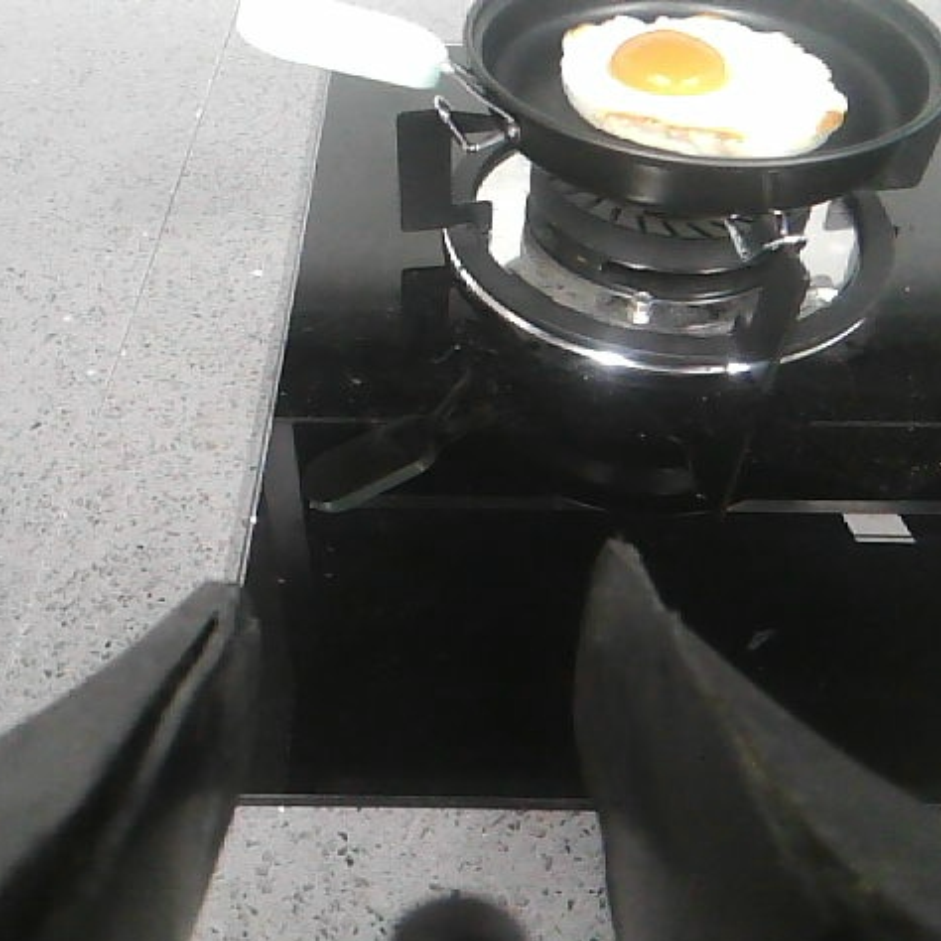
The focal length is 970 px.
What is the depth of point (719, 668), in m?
0.095
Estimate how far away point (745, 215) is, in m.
0.303
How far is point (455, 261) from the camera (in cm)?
38.0
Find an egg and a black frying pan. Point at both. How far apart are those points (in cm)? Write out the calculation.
Egg: at (679, 84), depth ≈ 34.3 cm
Black frying pan: at (892, 60), depth ≈ 35.3 cm
Difference across the image ≈ 8.0 cm
Depth difference = 35.3 − 34.3 = 1.0 cm
Straight-line distance = √(difference across the image² + depth difference²) = √(8.0² + 1.0²) = 8.1 cm
